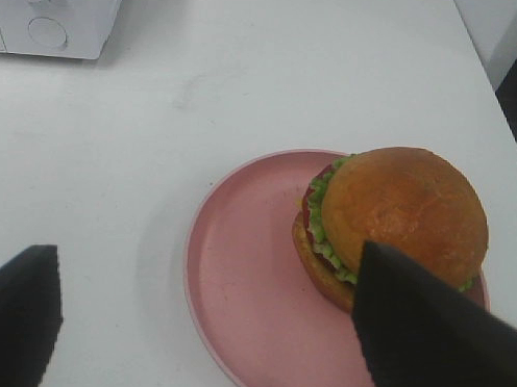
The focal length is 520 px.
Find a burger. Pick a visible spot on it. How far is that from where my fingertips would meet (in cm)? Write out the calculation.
Where the fingertips would meet: at (208, 281), depth ≈ 12.0 cm
Burger: at (391, 220), depth ≈ 30.3 cm
Ahead = object depth - fingertip depth = 30.3 - 12.0 = 18.3 cm
Right of the fingertips ≈ 10.6 cm
Down from the fingertips ≈ 1.1 cm
Straight-line distance = √(ahead² + right² + down²) = √(18.3² + 10.6² + 1.1²) = 21.2 cm
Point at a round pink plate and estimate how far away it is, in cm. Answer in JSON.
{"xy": [240, 304], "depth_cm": 36.7}
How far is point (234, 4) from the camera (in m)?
0.625
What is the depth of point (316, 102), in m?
0.518
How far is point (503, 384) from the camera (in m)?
0.067
